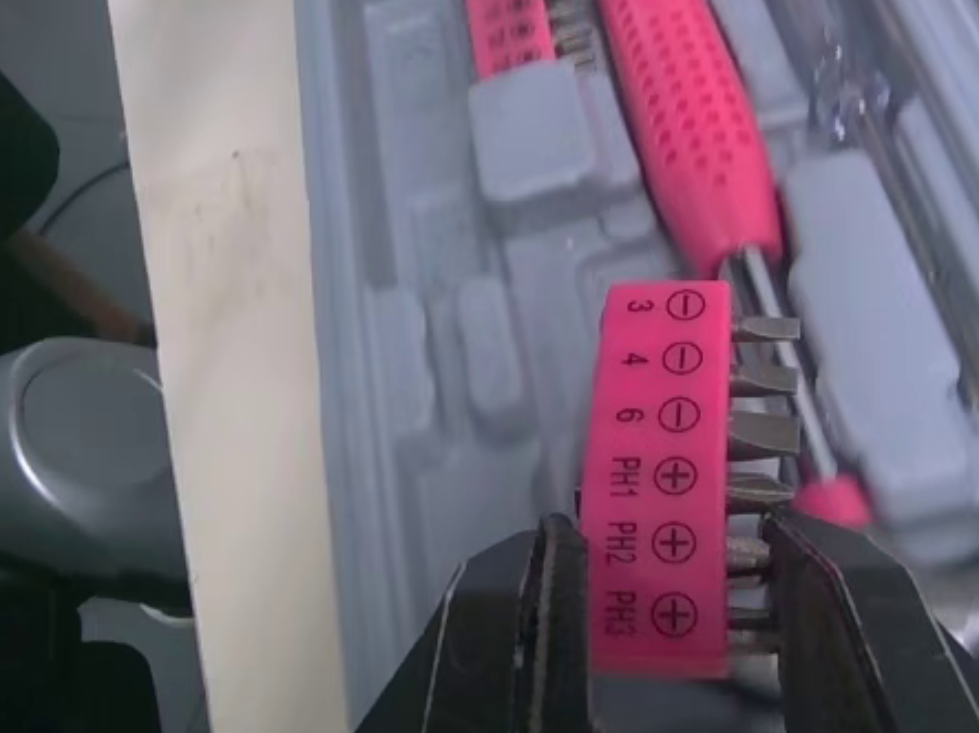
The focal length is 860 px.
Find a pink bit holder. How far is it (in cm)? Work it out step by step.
Position in the image: (670, 449)
Opposite edges: (582, 478), (728, 480)
Size in pixels = sqrt((728 - 582)**2 + (480 - 478)**2) = 146 px
Actual size ~ 1.7 cm
Distance from the camera = focal length * actual size / size in pixels = 860 * 1.7 / 146 = 10.0 cm
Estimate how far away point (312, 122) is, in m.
0.162
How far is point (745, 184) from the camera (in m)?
0.146
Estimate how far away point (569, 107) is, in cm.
16.1
